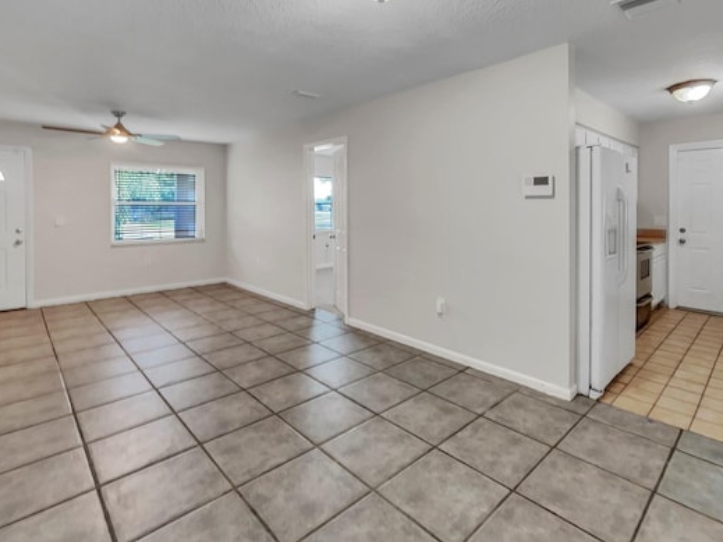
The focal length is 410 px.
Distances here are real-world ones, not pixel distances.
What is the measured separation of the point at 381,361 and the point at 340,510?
5.91 feet

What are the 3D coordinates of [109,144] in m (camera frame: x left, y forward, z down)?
(3.60, 6.20, -1.81)

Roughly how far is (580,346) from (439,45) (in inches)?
90.2

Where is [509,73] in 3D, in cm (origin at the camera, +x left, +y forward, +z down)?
(-108, 297, -143)

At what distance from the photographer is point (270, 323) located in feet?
15.8

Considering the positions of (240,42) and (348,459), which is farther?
(240,42)

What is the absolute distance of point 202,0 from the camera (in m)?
2.29

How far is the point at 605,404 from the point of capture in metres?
2.73

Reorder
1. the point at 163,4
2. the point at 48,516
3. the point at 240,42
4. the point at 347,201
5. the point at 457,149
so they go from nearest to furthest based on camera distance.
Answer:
1. the point at 48,516
2. the point at 163,4
3. the point at 240,42
4. the point at 457,149
5. the point at 347,201

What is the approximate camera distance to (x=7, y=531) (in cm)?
178

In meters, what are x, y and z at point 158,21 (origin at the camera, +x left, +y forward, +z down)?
(1.20, 2.55, -1.47)

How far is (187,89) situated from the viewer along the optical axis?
394 cm

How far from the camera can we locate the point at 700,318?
467 cm

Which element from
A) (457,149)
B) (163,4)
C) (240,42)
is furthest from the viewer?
(457,149)

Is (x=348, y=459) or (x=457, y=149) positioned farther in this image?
(x=457, y=149)

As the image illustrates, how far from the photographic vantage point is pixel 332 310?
5453 millimetres

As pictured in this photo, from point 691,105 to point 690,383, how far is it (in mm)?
3035

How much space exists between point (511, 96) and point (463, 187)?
75 cm

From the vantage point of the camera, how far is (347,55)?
2999mm

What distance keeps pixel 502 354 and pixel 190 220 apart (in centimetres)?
584

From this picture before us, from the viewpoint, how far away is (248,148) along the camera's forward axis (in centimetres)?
649

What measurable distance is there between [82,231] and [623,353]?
6.81 meters

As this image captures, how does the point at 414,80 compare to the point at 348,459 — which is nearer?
the point at 348,459
